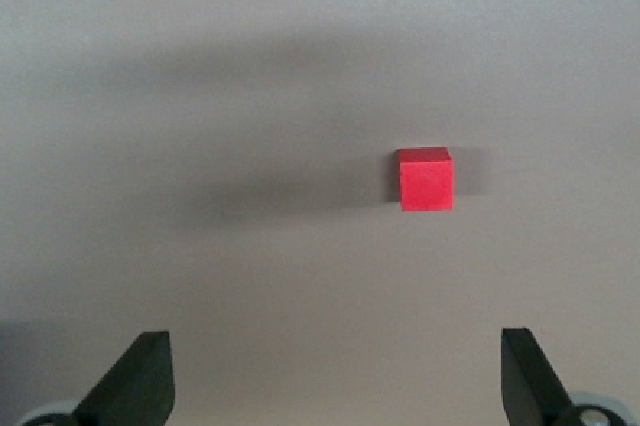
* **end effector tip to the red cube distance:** 219 mm
